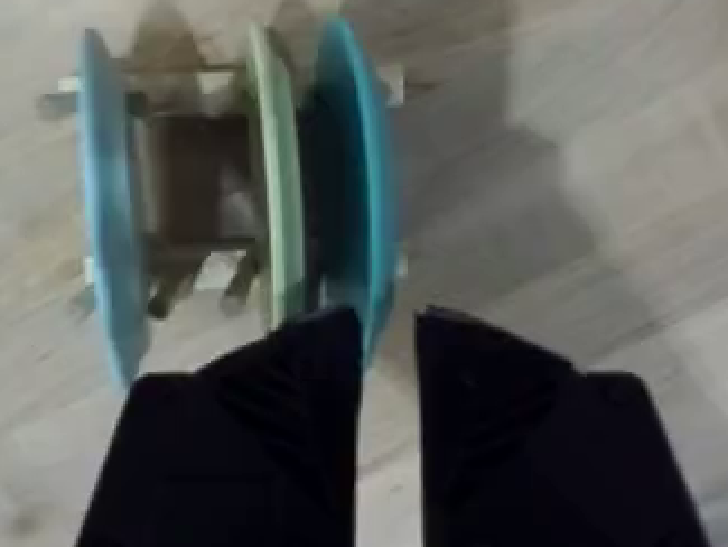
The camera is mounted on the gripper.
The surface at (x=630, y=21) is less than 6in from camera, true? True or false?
false
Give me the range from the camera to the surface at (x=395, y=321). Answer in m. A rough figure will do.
about 0.35m
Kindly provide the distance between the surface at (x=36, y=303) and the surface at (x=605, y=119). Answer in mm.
about 244mm
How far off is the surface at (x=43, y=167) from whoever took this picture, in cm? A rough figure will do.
about 33cm
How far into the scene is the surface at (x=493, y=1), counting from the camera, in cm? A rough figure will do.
about 32cm
